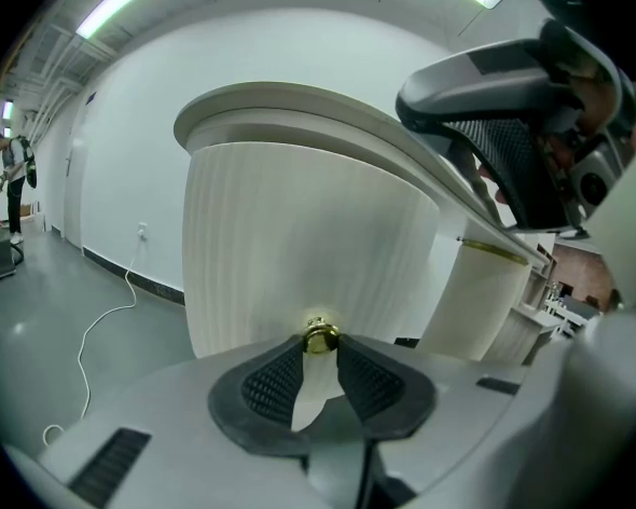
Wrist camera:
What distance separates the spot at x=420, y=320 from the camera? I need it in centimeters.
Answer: 86.2 cm
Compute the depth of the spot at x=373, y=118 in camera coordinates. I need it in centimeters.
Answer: 10.1 cm
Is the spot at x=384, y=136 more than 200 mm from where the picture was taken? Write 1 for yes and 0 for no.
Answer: 0
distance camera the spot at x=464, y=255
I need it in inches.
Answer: 19.9 in
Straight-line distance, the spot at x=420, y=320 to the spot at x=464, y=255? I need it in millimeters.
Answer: 545 mm
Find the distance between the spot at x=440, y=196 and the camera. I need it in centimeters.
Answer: 18.2 cm
